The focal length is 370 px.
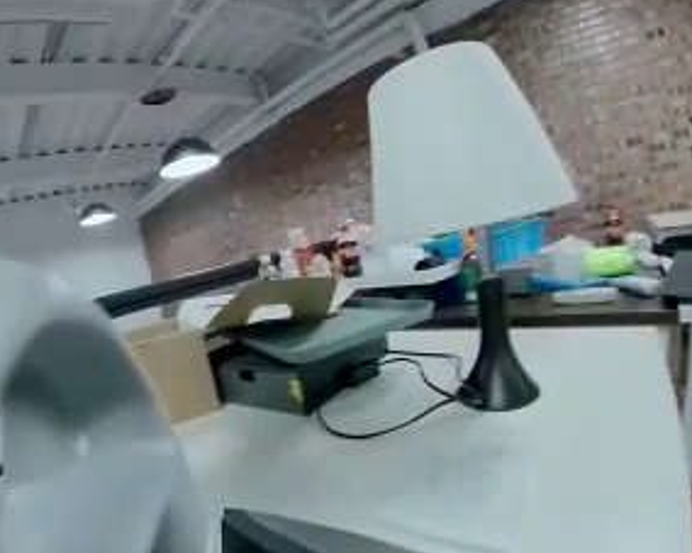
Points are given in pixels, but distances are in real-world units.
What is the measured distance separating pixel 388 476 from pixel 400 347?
0.388 m

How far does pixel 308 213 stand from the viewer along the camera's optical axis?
13.142 ft

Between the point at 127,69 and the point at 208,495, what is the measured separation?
3.553 metres

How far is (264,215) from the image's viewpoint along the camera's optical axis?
4.376 meters

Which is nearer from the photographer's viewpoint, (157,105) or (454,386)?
(454,386)

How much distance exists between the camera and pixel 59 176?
361.5 centimetres

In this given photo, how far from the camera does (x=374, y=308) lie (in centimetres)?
65.9

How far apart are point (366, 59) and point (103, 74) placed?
7.380 ft

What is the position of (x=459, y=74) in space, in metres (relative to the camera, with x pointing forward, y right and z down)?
(0.350, 0.115, -0.187)

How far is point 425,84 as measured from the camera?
357mm

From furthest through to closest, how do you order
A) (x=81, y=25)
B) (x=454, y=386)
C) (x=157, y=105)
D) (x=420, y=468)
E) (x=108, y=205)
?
(x=108, y=205), (x=157, y=105), (x=81, y=25), (x=454, y=386), (x=420, y=468)

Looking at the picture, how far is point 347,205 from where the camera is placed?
3721mm

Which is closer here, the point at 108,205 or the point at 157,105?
the point at 157,105

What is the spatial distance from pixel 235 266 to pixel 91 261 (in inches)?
179.24

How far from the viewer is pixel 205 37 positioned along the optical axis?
288.7 cm

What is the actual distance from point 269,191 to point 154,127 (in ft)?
5.863

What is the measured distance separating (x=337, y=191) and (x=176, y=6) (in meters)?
2.198

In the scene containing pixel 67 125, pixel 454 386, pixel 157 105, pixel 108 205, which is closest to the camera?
pixel 454 386

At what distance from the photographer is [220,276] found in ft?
4.369

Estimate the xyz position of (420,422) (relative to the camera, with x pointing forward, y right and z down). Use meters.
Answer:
(0.408, 0.088, 0.157)

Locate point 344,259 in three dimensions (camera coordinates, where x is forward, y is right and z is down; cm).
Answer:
(112.9, -0.2, -5.1)

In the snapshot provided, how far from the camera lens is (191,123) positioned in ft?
14.795

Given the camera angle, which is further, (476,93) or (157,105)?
(157,105)
